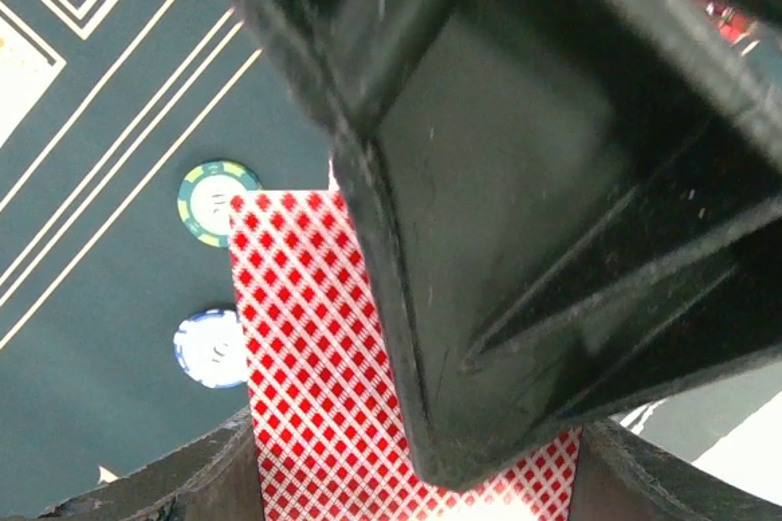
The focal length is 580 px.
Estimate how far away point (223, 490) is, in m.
0.09
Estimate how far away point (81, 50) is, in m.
0.26
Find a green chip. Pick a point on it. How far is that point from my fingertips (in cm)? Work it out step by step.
Where the fingertips would meet: at (424, 396), depth ≈ 14.9 cm
Green chip: at (220, 180), depth ≈ 27.1 cm
Ahead = object depth − fingertip depth = 27.1 − 14.9 = 12.2 cm
Right of the fingertips ≈ -9.7 cm
Down from the fingertips ≈ -8.6 cm
Total distance = √(ahead² + right² + down²) = √(12.2² + (-9.7)² + (-8.6)²) = 17.8 cm
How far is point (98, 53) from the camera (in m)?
0.26
